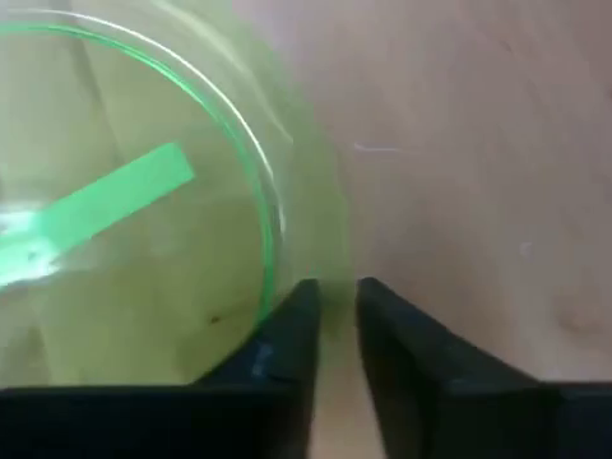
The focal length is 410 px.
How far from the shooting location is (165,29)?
126mm

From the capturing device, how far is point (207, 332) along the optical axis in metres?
0.12

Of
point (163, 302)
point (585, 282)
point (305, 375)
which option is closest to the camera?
point (305, 375)

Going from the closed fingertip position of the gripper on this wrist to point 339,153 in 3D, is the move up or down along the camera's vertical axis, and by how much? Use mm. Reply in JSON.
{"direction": "up", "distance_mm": 37}

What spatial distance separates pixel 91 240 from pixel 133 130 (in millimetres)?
35

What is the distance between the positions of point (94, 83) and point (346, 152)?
83 millimetres

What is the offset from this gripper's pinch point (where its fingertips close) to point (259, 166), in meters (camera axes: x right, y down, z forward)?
(-0.025, -0.035, 0.007)

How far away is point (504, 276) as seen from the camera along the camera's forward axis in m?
0.10

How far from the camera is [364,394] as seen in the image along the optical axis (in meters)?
0.10

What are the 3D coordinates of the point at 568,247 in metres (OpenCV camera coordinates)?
(0.060, 0.004, 0.093)

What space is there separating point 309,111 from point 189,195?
42 millimetres

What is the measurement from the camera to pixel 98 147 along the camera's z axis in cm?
12.5

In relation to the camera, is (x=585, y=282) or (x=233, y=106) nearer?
(x=585, y=282)

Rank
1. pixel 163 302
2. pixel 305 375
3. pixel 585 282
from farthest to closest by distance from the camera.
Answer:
pixel 163 302 > pixel 585 282 > pixel 305 375

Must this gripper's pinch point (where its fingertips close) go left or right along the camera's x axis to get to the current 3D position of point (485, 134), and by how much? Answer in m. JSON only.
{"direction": "right", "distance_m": 0.031}

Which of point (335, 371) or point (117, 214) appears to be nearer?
point (335, 371)

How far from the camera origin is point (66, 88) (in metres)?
0.13

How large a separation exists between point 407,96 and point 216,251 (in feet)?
0.22

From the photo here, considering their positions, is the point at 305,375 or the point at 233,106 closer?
the point at 305,375

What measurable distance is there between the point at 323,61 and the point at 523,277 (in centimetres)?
7.4

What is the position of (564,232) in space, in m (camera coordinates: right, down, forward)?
(0.059, 0.001, 0.093)

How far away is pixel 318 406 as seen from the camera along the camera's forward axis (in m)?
0.10

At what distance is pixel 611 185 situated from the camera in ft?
0.30

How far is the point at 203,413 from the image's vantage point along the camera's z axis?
3.4 cm

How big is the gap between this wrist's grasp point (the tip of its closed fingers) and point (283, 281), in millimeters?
19

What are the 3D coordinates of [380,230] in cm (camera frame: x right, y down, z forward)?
(1.8, 0.0, 10.3)

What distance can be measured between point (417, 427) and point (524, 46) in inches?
3.54
